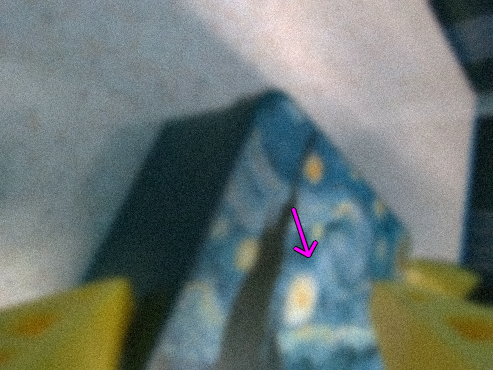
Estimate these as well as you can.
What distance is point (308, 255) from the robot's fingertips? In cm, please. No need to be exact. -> 4 centimeters.
